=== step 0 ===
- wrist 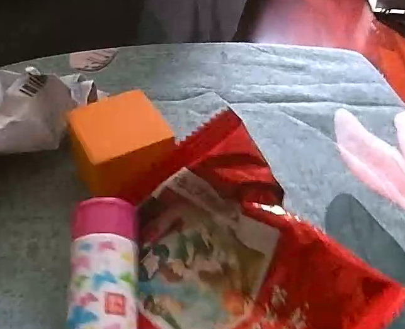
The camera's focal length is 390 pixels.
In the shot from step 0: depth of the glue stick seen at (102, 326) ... 10.2 cm
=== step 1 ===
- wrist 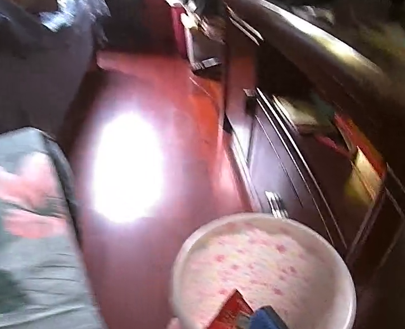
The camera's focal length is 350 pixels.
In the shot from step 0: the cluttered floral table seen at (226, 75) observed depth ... 25.1 cm
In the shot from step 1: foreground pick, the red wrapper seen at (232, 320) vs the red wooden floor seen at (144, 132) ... The red wrapper
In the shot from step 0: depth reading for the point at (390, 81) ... 131.0 cm
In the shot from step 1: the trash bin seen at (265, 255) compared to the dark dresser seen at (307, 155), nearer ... The trash bin
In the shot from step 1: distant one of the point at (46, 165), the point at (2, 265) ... The point at (46, 165)
